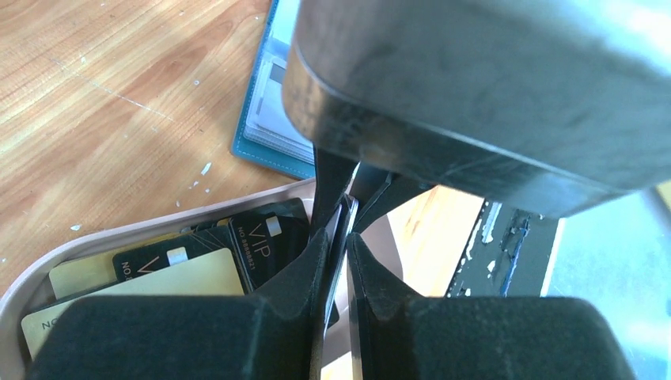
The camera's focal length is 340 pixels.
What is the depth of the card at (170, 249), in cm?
16.4
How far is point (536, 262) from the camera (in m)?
0.37
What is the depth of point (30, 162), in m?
0.16
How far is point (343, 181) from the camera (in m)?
0.14
